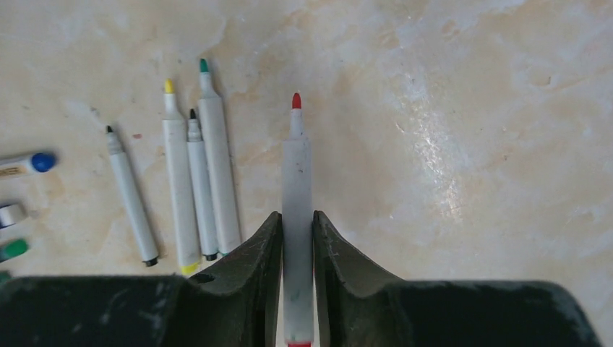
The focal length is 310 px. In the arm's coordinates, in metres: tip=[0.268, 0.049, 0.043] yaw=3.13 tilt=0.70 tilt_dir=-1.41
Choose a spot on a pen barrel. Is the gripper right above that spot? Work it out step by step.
Pen barrel: at (203, 200)
Going straight down, the gripper lands at: (298, 218)
Offset right in the picture ≈ -0.057 m
Offset up in the picture ≈ 0.001 m
Picture right, in the arm's axes = (cos(yaw), sin(yaw)) = (cos(3.13), sin(3.13)) = (-1.000, 0.012)
Picture up, in the arm's axes = (-sin(yaw), cos(yaw)) = (-0.012, -1.000)
Move = offset right · picture right + offset up · picture up = -0.057 · (-1.000, 0.012) + 0.001 · (-0.012, -1.000) = (0.057, -0.002) m
New position = tip + move = (0.268, 0.049) + (0.057, -0.002) = (0.325, 0.047) m
Distance to move = √(0.057² + (-0.002)²) = 0.057 m
Lined up (within 0.02 m)? 0.057 ≥ 0.02, so no
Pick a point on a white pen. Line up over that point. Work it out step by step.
White pen: at (133, 204)
Going straight down, the gripper lands at: (298, 218)
Offset right in the picture ≈ -0.102 m
Offset up in the picture ≈ -0.003 m
Picture right, in the arm's axes = (cos(yaw), sin(yaw)) = (cos(3.13), sin(3.13)) = (-1.000, 0.012)
Picture up, in the arm's axes = (-sin(yaw), cos(yaw)) = (-0.012, -1.000)
Move = offset right · picture right + offset up · picture up = -0.102 · (-1.000, 0.012) + (-0.003) · (-0.012, -1.000) = (0.102, 0.002) m
New position = tip + move = (0.268, 0.049) + (0.102, 0.002) = (0.370, 0.051) m
Distance to move = √(0.102² + 0.002²) = 0.102 m
Lined up before the move (within 0.02 m)? 0.102 ≥ 0.02, so no
